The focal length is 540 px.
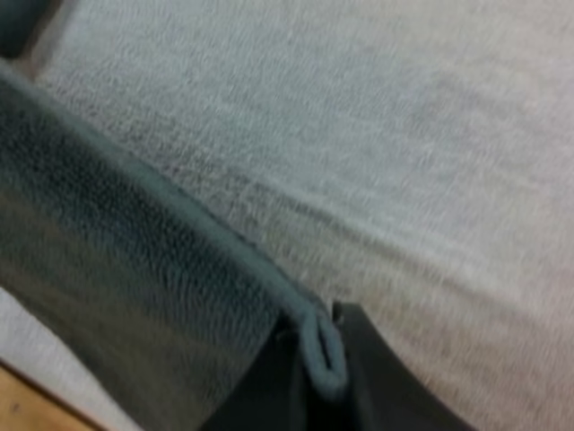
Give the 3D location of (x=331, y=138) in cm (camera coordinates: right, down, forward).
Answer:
(3.0, -6.6, 42.6)

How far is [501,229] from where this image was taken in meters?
0.384

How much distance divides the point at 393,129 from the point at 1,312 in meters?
0.334

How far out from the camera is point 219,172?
0.434 metres

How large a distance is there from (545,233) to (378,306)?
0.125m

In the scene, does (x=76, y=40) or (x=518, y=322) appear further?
(x=76, y=40)

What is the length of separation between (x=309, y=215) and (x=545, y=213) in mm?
165

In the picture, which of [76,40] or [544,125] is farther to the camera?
[76,40]

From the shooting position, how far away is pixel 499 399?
0.349 metres

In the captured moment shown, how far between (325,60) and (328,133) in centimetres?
6.5

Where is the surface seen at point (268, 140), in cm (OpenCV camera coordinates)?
(-2.0, -6.6, 43.4)

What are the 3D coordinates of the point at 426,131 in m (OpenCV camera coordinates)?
(0.101, -0.070, 0.414)

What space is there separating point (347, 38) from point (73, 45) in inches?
9.65

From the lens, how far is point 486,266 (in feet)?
1.240

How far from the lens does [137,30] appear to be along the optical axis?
0.488 metres

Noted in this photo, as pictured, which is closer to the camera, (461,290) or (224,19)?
(461,290)

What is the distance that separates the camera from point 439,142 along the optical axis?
0.410 meters

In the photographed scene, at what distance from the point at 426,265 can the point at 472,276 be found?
0.031 meters

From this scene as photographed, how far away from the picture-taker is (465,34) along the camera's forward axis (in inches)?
17.05

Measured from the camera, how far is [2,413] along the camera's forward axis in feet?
1.323

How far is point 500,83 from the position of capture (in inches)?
16.39
